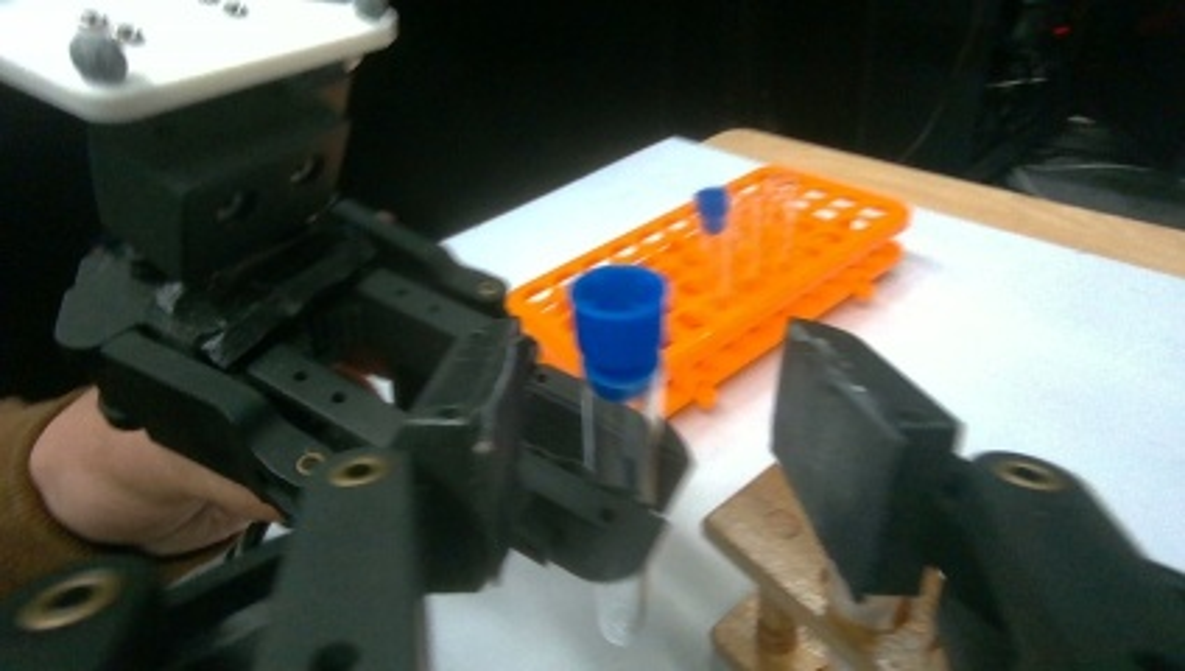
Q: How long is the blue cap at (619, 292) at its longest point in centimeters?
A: about 2.3cm
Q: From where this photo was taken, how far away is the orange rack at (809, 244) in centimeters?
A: about 36.8cm
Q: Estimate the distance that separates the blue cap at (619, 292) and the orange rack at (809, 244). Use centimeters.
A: about 29.5cm
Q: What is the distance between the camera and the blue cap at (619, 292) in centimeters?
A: about 10.7cm
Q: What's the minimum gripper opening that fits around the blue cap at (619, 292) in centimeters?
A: about 1.4cm
